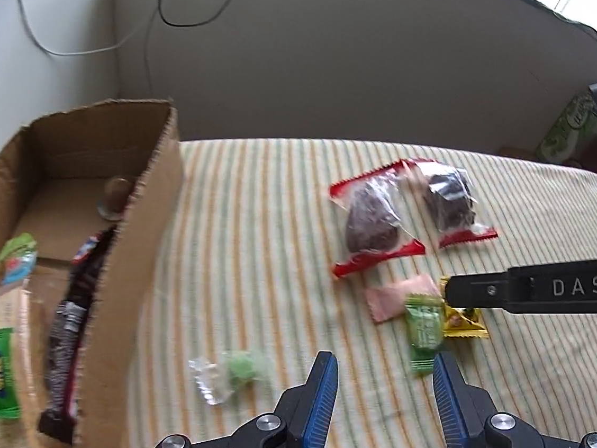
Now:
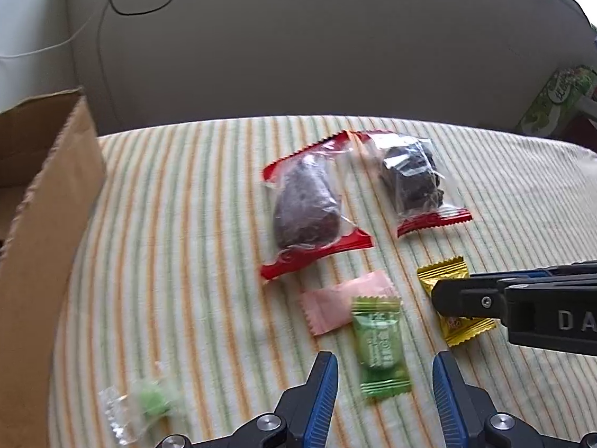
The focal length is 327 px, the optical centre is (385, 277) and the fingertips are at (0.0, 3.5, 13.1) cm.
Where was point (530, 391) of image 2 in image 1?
[541, 377]
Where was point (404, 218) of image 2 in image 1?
[444, 234]
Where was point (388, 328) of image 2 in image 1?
[432, 318]
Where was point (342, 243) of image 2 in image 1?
[403, 250]
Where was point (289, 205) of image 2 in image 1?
[360, 218]
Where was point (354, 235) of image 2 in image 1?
[413, 245]
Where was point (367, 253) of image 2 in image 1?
[415, 260]
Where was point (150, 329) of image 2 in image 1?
[237, 311]
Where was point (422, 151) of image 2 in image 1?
[460, 179]
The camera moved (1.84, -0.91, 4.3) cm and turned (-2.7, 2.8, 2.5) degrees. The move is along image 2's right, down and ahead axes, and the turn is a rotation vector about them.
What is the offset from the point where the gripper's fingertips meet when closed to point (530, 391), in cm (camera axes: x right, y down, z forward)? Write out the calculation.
In image 1: (541, 377)
Lens distortion: large, but it mostly cancels out here
With the camera's turn undone = (541, 377) rotated by (2.7, -2.8, -2.5) degrees = (524, 352)
Parallax in y = 352 - 391 = -39 px
Pixels from centre = 352 - 277 = 75 px
Depth = (focal length * move down - pixels from centre * move ahead) / parallax = (327 * (-0.91) - 75 * 4.3) / (-39) = (-297.57 - 322.5) / (-39) = -620.07 / (-39) = 15.9 cm
Right of the camera: about 8.0 cm
Down from the camera: about 6.2 cm
From the fingertips = (right, down, depth) - fingertips = (8.0, 6.2, 15.9) - (0.0, 3.5, 13.1) = (8.0, 2.7, 2.8) cm
If I closed now, would that point be between the fingertips? no
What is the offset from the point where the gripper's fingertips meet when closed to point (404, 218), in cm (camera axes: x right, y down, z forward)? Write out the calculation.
In image 1: (444, 234)
Lens distortion: small
With the camera's turn undone = (444, 234) rotated by (2.7, -2.8, -2.5) degrees = (426, 216)
Parallax in x = 426 - 404 = 22 px
Pixels from centre = 426 - 385 = 41 px
Depth = (focal length * move right - pixels from centre * move ahead) / parallax = (327 * 1.84 - 41 * 4.3) / 22 = (601.68 - 176.3) / 22 = 425.38 / 22 = 19.3 cm
Right of the camera = (x - centre x) * depth / focal length = (404 - 385) * 19.3 / 327 = 1.1 cm
Down from the camera = (y - centre y) * depth / focal length = (218 - 277) * 19.3 / 327 = -3.5 cm
From the fingertips = (right, down, depth) - fingertips = (1.1, -3.5, 19.3) - (0.0, 3.5, 13.1) = (1.1, -7.0, 6.2) cm
If I closed now, would that point be between the fingertips? no
